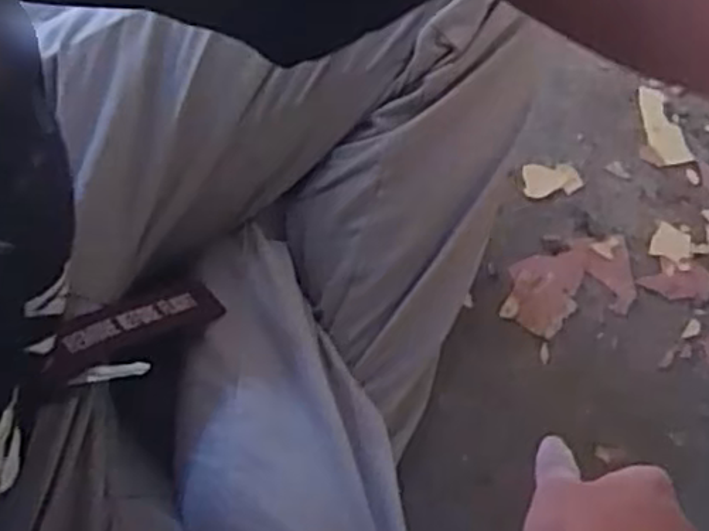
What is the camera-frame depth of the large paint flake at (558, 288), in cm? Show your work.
Opposite edges: (499, 312), (631, 265)
Actual size across the view ≈ 11.9 cm
Apparent size = sqrt((631 - 499)^2 + (312 - 265)^2) = 140 px
Focal length ≈ 890 px
Distance from the camera = focal length * actual size / apparent size = 890 * 11.9 / 140 = 75.7 cm
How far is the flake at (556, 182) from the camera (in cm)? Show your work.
Opposite edges: (522, 188), (584, 182)
Actual size across the view ≈ 5.6 cm
Apparent size = sqrt((584 - 522)^2 + (188 - 182)^2) = 62 px
Distance from the camera = focal length * actual size / apparent size = 890 * 5.6 / 62 = 80.4 cm
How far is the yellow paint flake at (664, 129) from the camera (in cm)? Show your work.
Opposite edges: (639, 86), (677, 165)
Actual size across the view ≈ 8.2 cm
Apparent size = sqrt((677 - 639)^2 + (165 - 86)^2) = 88 px
Distance from the camera = focal length * actual size / apparent size = 890 * 8.2 / 88 = 82.9 cm
